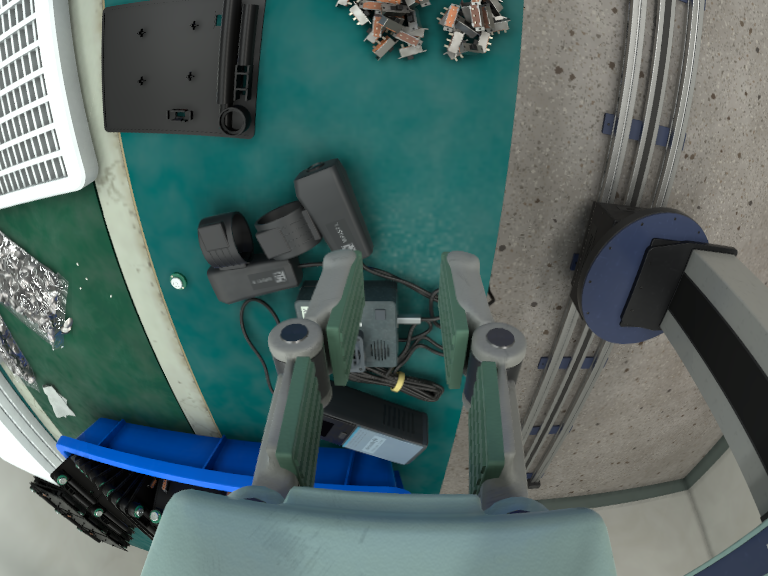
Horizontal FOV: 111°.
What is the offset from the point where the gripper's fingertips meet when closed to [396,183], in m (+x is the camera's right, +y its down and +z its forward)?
(0.004, -0.086, 0.164)

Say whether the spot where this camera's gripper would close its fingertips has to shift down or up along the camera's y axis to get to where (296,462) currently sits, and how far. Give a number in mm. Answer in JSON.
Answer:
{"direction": "down", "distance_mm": 32}

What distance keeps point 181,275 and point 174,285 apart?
14 mm

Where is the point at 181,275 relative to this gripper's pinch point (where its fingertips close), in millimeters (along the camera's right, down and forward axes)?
(-206, -17, 222)

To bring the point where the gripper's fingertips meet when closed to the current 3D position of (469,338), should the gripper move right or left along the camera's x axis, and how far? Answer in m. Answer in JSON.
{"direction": "right", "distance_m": 0.019}

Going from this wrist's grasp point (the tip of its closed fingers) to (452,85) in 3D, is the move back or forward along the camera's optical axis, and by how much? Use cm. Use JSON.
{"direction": "forward", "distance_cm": 11.8}

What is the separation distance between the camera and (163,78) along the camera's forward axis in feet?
0.83

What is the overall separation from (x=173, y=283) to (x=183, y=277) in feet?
0.05

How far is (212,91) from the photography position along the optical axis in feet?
0.85

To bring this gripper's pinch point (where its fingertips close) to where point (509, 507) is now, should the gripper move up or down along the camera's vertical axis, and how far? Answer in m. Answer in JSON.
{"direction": "down", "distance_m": 0.035}

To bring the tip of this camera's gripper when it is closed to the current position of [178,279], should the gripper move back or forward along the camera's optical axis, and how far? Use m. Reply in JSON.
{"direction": "forward", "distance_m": 0.221}

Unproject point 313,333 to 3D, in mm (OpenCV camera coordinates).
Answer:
(-19, 12, 104)

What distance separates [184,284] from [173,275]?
15mm

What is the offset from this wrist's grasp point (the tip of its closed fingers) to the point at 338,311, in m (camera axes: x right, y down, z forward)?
(-0.019, 0.002, -0.023)

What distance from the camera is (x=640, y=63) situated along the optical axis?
0.77 metres

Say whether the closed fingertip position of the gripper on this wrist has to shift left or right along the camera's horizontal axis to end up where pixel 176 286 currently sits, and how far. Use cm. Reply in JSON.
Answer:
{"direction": "left", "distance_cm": 21.4}

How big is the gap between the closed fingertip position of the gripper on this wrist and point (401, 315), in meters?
0.21

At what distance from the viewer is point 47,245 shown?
1.149 ft

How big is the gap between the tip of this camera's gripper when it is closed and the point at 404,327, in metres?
0.25

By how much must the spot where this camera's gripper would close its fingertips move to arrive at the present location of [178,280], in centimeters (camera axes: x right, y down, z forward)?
(-20.9, -1.2, 22.1)
